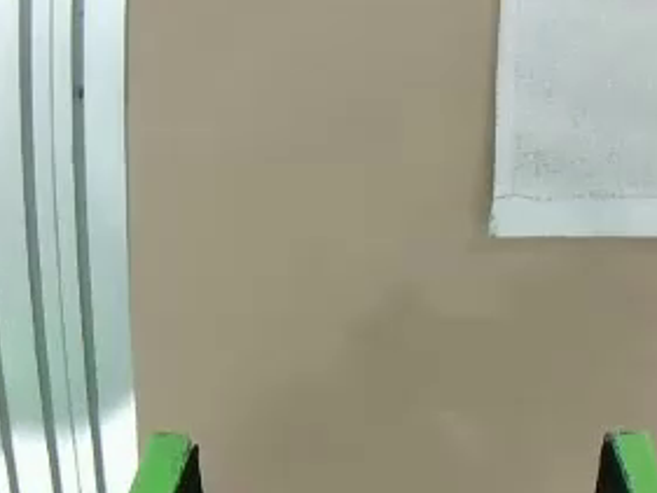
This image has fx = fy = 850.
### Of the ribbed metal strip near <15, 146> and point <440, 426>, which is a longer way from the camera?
The more distant is the ribbed metal strip near <15, 146>.

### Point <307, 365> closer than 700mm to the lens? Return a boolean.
true

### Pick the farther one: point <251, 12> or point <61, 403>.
Point <61, 403> is the farther one.

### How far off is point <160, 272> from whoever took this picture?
Somewhere near 341mm.

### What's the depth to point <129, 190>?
331mm.

